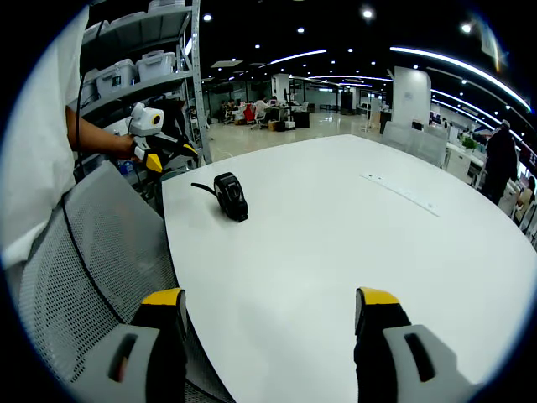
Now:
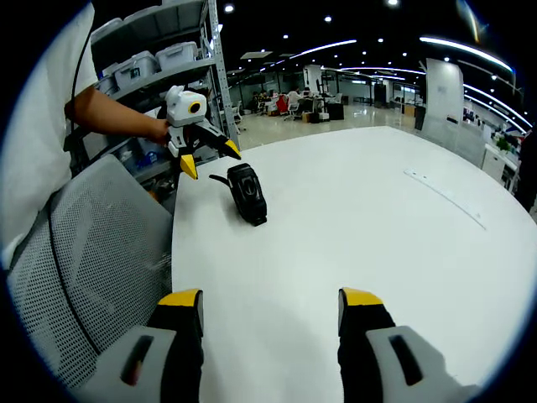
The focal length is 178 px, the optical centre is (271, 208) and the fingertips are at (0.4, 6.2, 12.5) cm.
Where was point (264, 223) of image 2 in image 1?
[246, 219]
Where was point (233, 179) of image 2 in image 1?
[220, 185]
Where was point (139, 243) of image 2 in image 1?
[139, 243]
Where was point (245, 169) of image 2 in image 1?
[230, 177]
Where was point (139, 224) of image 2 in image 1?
[136, 227]
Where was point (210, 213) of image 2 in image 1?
[196, 215]
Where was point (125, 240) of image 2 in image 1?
[126, 241]
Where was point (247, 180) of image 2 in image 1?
[233, 186]
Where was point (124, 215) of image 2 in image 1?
[123, 219]
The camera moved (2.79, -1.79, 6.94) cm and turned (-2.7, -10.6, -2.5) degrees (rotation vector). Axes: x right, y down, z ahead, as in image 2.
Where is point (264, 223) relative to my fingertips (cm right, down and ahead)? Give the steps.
In image 1: (246, 219)
Lens distortion: small
With the camera's turn undone = (246, 219) rotated by (2.7, 10.6, 2.5) degrees = (279, 210)
Shift in x = 279 - 264 = 15 px
Pixels from centre = 279 - 271 = 8 px
Depth = (focal length × move right - pixels from centre × move ahead) / shift = (178 × 2.79 - 8 × 6.94) / 15 = (496.62 - 55.52) / 15 = 441.1 / 15 = 29.4 cm
Right of the camera = (x - centre x) × depth / focal length = (264 - 271) × 29.4 / 178 = -1.2 cm
Down from the camera = (y - centre y) × depth / focal length = (223 - 208) × 29.4 / 178 = 2.5 cm
From the fingertips = (right, down, depth) - fingertips = (-1.2, 2.5, 29.4) - (0.4, 6.2, 12.5) = (-1.6, -3.7, 16.9) cm
Would the fingertips close on that exact spot? no
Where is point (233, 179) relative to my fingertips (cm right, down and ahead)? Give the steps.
In image 1: (220, 185)
Lens distortion: small
With the camera's turn undone = (220, 185) rotated by (2.7, 10.6, 2.5) degrees = (255, 176)
Shift in x = 255 - 233 = 22 px
Pixels from centre = 255 - 271 = -16 px
Depth = (focal length × move right - pixels from centre × move ahead) / shift = (178 × 2.79 - (-16) × 6.94) / 22 = (496.62 - (-111.04)) / 22 = 607.66 / 22 = 27.6 cm
Right of the camera ≈ -6.1 cm
Down from the camera ≈ -4.6 cm
From the fingertips = (right, down, depth) - fingertips = (-6.1, -4.6, 27.6) - (0.4, 6.2, 12.5) = (-6.5, -10.8, 15.1) cm
Would the fingertips close on that exact spot? no
